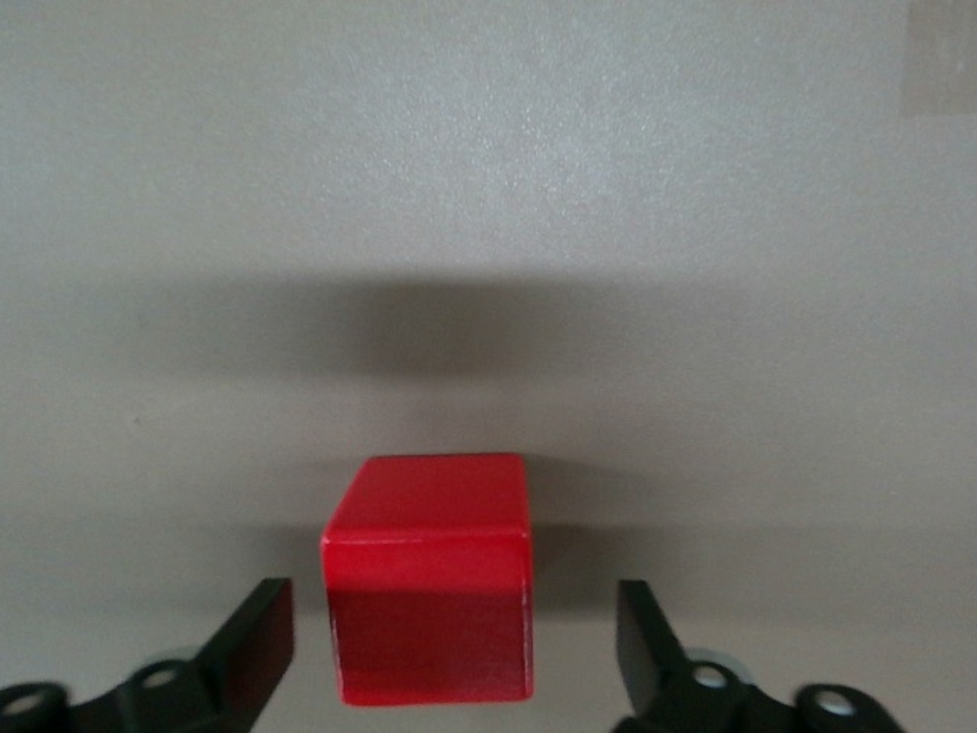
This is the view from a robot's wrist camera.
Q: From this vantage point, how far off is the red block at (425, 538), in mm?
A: Around 129 millimetres.
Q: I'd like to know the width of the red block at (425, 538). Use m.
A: I'd put it at 0.045 metres.
